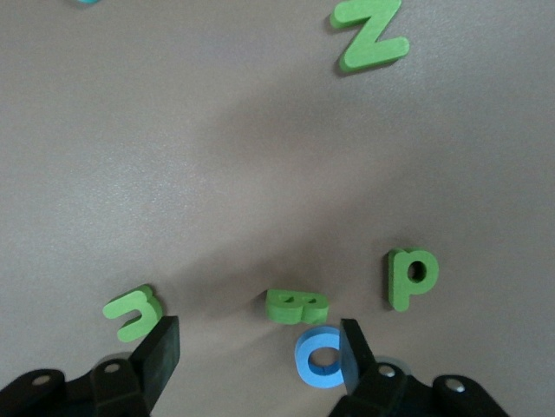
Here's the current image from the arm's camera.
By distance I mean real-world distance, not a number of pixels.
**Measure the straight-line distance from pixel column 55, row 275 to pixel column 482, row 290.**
~9.1 inches

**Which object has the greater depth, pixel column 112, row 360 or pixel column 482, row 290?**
Pixel column 482, row 290

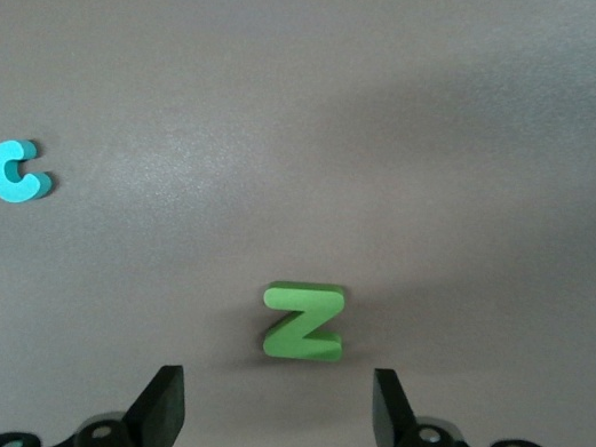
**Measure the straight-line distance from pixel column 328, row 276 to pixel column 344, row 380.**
~1.8 inches

